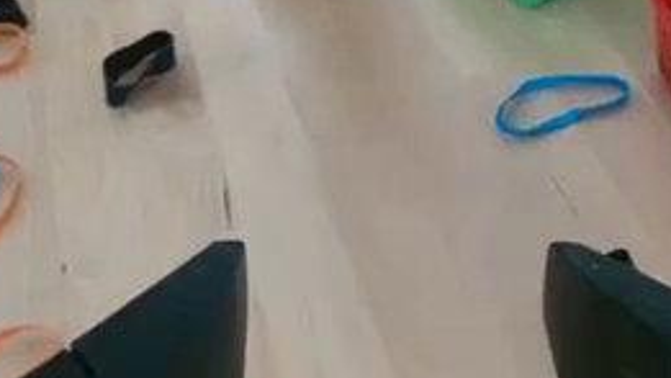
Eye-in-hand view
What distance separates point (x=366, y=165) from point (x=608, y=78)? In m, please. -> about 0.145 m
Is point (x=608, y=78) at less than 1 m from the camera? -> yep
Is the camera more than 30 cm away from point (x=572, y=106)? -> yep
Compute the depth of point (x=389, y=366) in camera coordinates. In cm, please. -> about 38.0 cm
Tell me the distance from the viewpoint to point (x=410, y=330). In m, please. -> about 0.389 m
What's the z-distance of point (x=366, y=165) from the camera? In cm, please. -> about 44.7 cm
